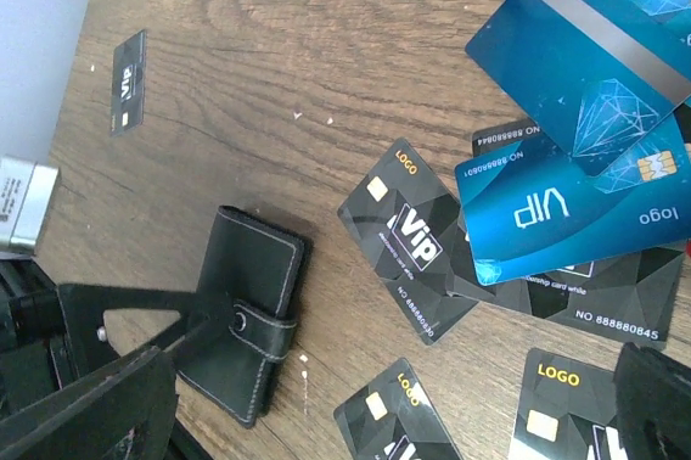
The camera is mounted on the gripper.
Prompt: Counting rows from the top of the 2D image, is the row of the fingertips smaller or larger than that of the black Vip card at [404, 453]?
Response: Smaller

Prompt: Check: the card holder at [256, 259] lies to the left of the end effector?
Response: Yes

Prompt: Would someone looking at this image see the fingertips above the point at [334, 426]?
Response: Yes

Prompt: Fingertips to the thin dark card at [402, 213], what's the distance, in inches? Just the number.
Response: 5.3

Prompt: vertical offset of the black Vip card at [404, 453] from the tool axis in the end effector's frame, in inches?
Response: down: 4.7

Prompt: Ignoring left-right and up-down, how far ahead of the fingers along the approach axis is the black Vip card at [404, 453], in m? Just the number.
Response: 0.073

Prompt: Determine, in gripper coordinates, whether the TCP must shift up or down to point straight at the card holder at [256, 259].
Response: down

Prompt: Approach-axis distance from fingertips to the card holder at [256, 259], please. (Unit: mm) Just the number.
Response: 152

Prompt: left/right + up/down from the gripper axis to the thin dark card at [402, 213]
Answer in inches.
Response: right: 0.2, down: 1.1

